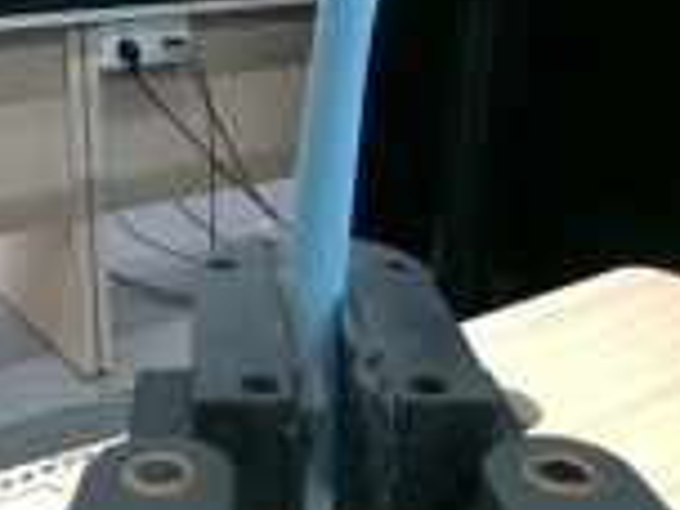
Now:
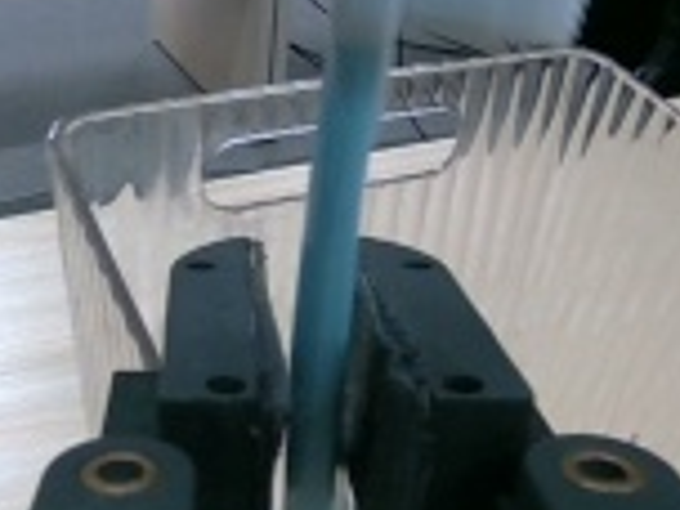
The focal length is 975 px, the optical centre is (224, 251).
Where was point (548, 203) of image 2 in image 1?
out of view
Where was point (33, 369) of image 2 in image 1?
out of view
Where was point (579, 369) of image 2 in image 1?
out of view
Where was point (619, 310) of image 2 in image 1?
out of view
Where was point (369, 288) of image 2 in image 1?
on the gripper
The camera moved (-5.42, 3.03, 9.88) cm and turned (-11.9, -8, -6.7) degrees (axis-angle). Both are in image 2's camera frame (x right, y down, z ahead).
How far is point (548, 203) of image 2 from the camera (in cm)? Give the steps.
Same point in image 1: out of view, so can't triangulate
Estimated depth ≈ 19.6 cm
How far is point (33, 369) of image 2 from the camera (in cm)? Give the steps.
Same point in image 1: out of view, so can't triangulate
Estimated depth ≈ 28.0 cm
